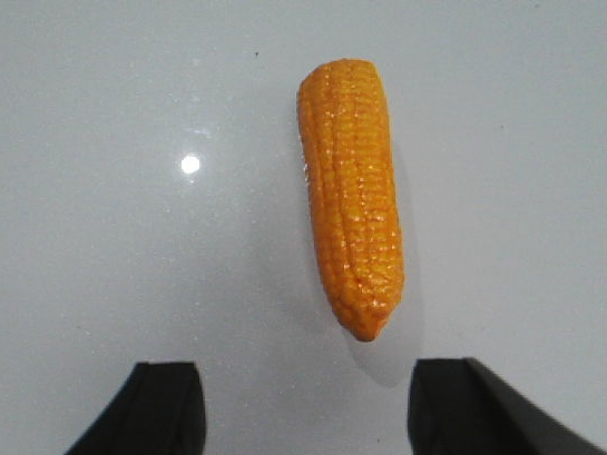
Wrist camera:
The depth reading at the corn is 24.8 centimetres.
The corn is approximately 3.7 centimetres in width.
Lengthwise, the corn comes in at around 13.2 centimetres.
